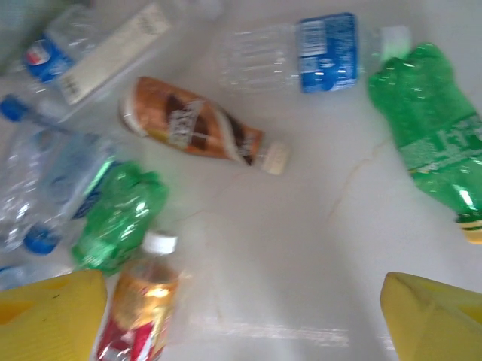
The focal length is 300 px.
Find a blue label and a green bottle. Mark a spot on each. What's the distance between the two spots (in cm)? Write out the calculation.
Blue label: at (327, 37), depth ≈ 23.4 cm
Green bottle: at (134, 195), depth ≈ 27.6 cm
Difference across the image ≈ 21.1 cm
Depth difference = 27.6 − 23.4 = 4.2 cm
Straight-line distance = √(difference across the image² + depth difference²) = √(21.1² + 4.2²) = 21.5 cm
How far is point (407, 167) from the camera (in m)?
0.244
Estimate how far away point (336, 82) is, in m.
0.249
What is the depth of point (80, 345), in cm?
8.2
